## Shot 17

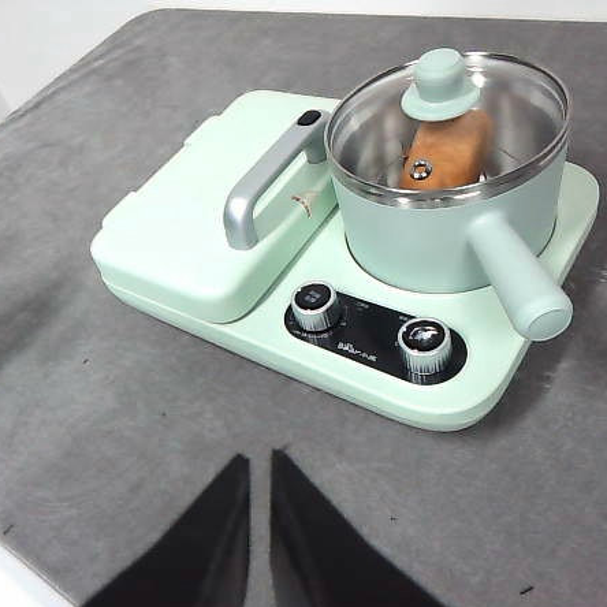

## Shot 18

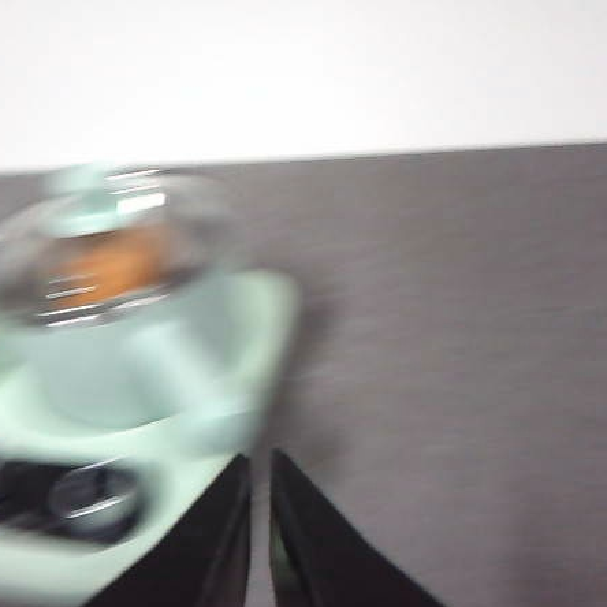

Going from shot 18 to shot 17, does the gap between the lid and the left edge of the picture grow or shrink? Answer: Grow
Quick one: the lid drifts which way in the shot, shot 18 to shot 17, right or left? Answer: Right
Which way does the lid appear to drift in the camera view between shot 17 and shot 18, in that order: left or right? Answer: Left
